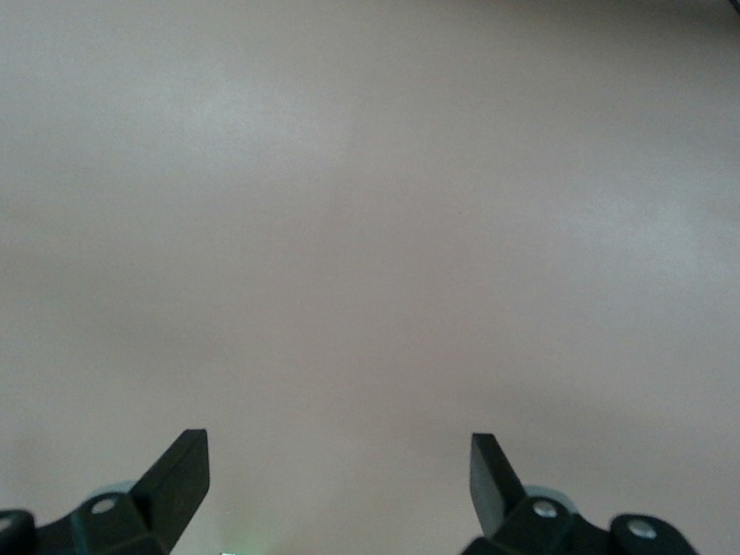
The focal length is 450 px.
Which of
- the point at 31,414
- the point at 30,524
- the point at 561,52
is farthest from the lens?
the point at 31,414

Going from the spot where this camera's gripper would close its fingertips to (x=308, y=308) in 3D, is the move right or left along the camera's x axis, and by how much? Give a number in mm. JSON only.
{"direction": "left", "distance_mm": 76}

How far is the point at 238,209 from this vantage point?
59.3cm

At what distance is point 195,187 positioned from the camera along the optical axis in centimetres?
59.3

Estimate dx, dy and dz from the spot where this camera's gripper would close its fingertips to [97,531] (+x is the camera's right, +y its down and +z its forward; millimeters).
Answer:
(-52, -2, -63)

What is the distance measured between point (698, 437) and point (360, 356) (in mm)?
463

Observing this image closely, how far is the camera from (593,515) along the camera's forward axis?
60.7 cm

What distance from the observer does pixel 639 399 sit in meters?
0.588

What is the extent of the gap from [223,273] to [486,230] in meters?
0.353

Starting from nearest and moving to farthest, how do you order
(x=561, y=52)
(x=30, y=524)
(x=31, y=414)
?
(x=30, y=524) → (x=561, y=52) → (x=31, y=414)

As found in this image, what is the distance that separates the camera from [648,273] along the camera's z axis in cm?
57.2

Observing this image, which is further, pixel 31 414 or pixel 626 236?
pixel 31 414

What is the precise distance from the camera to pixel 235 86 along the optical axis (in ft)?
1.895

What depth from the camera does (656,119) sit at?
0.553 m

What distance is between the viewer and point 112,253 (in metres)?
0.609

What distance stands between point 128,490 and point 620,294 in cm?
60.2

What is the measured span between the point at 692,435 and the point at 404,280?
0.435 m

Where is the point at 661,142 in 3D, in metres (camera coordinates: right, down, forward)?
(0.362, -0.171, 0.556)

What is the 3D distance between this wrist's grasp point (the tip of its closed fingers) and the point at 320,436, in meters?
0.485

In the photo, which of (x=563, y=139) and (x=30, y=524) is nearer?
(x=30, y=524)

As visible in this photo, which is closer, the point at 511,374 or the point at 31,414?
the point at 511,374

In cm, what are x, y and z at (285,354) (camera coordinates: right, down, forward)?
(-12.0, 10.2, 60.9)

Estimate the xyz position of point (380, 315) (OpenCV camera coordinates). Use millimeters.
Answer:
(11, 48, 597)

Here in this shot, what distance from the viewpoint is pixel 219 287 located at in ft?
1.985

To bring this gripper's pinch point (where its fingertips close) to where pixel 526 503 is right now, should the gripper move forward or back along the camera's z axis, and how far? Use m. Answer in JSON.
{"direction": "back", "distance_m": 0.059}

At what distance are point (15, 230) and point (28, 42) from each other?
250 millimetres

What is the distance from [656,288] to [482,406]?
27.2 centimetres
